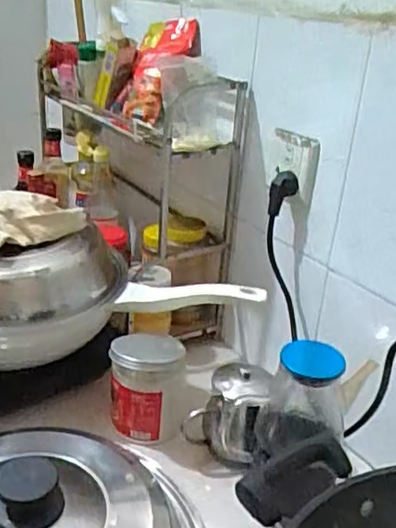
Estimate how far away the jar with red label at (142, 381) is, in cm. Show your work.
Opposite edges: (147, 334), (147, 443)
True size ~ 14.5 cm
Size in pixels = 443 - 334 = 109 px
Focal length ~ 610 px
Depth = focal length * true size / size in pixels = 610 * 14.5 / 109 = 81.1 cm
